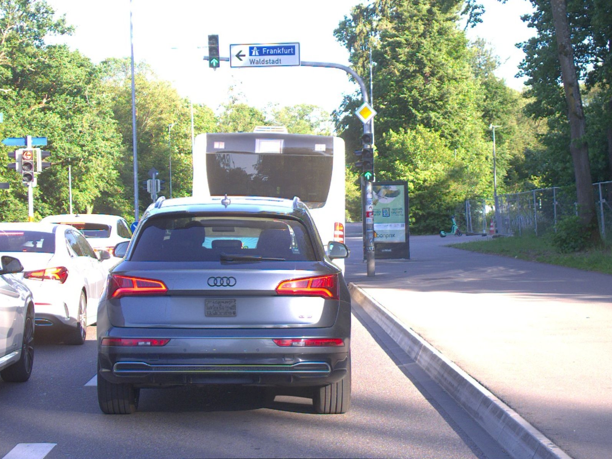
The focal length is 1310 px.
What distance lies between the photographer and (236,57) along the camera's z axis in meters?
32.1

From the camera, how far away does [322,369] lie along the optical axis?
29.1 feet

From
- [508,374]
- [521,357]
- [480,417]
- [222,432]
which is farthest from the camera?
[521,357]

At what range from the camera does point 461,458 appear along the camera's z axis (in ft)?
26.9

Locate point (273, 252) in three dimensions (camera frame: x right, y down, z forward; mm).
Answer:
(-232, 162, 9263)

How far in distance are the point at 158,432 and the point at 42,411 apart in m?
1.36

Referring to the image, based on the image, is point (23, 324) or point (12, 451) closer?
point (12, 451)

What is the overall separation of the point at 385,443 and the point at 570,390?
1.88 m

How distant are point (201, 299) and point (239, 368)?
532 mm

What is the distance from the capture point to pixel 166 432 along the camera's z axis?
9.11 meters

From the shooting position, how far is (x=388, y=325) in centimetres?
1805

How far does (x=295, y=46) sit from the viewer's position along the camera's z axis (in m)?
32.2

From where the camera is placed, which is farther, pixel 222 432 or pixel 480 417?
pixel 480 417

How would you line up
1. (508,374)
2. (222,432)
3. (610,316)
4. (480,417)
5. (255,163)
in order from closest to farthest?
(222,432), (480,417), (508,374), (610,316), (255,163)

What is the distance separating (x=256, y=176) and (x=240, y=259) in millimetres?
12176

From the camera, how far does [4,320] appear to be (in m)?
10.2

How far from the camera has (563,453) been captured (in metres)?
7.49

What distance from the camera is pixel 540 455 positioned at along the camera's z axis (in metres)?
7.86

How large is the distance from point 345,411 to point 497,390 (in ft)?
4.29

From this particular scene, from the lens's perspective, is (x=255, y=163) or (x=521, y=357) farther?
(x=255, y=163)

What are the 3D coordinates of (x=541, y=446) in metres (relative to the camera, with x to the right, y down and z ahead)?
(1.40, 1.28, 7.85)

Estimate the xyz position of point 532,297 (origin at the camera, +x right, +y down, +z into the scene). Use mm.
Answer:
(3465, 1028, 20124)

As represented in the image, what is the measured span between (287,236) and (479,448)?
1927 mm
